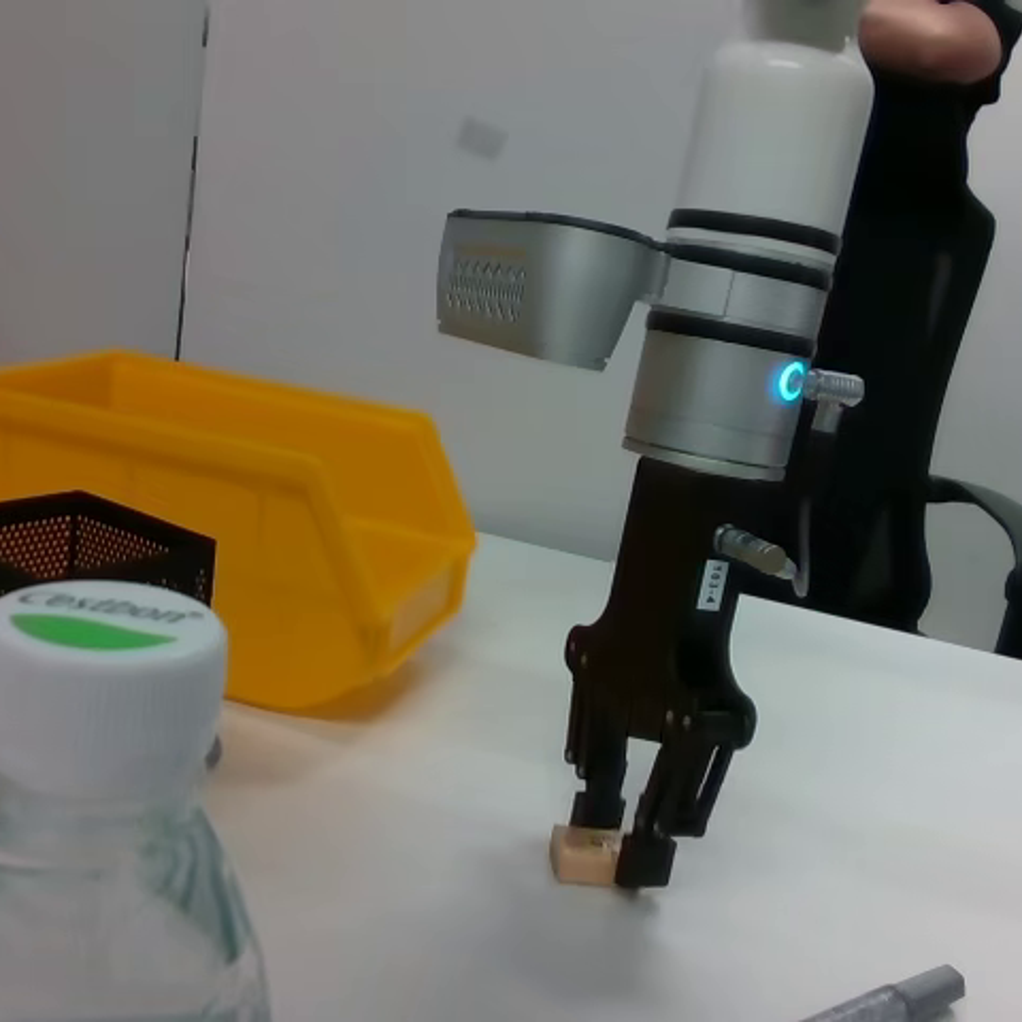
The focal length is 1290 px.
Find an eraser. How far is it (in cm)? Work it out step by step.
Position in the image: (582, 854)
Edge pixels: (551, 854), (617, 860)
Size in pixels = √((617 - 551)² + (860 - 854)²) = 66 px
Real size ≈ 2.4 cm
Depth = focal length · real size / size in pixels = 1290 · 2.4 / 66 = 46.9 cm
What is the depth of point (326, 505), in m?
0.517
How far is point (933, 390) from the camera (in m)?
1.698
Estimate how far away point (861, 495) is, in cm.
170.2
